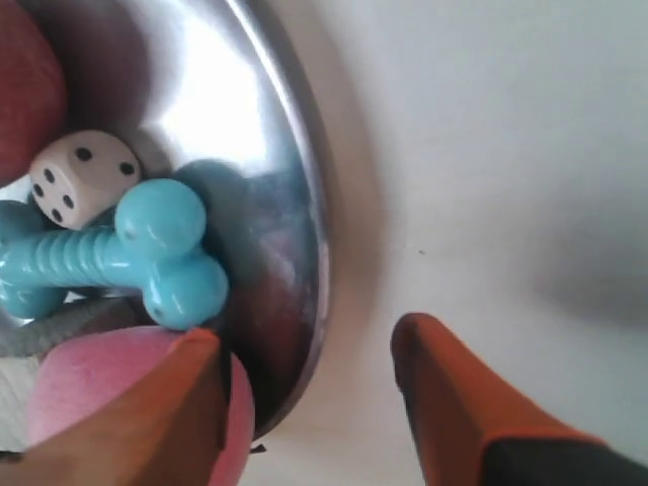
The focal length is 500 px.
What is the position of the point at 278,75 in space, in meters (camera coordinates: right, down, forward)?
(-0.013, -0.044, 0.150)

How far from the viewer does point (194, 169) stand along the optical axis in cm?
19.2

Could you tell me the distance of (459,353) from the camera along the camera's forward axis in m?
0.096

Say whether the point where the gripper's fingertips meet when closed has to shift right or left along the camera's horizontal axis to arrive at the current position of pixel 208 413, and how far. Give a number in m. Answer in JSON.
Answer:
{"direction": "left", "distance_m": 0.021}

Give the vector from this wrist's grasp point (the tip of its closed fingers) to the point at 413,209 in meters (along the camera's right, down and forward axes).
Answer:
(0.029, -0.036, 0.035)

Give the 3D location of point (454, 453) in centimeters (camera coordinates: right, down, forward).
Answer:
(2.2, 3.8, 8.4)

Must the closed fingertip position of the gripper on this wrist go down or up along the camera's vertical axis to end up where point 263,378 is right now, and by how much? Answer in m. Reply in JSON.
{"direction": "down", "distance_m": 0.035}

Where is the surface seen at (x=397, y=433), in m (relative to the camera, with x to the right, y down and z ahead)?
(0.029, 0.082, 0.196)

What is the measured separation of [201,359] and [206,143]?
0.357 feet

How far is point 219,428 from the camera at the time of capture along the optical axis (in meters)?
0.105

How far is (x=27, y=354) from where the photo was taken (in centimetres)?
21.0

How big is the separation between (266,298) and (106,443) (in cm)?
13.2

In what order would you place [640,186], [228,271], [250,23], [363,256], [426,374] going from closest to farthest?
[426,374] → [640,186] → [250,23] → [363,256] → [228,271]

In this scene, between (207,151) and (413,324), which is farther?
(207,151)

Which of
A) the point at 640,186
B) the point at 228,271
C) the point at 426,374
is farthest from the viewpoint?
the point at 228,271

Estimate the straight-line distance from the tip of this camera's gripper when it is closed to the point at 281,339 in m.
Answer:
0.085

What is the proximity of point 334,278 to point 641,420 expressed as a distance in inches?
4.01

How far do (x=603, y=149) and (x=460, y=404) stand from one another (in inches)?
3.14

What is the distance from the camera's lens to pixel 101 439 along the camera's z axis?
0.068 m

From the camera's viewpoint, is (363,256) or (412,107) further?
(363,256)

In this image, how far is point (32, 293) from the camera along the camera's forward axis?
0.787 feet

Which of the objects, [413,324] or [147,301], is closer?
[413,324]

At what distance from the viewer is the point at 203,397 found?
91mm

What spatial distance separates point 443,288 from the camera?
0.527 ft

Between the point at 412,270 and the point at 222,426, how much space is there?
82 millimetres

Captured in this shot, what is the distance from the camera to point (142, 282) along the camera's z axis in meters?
0.190
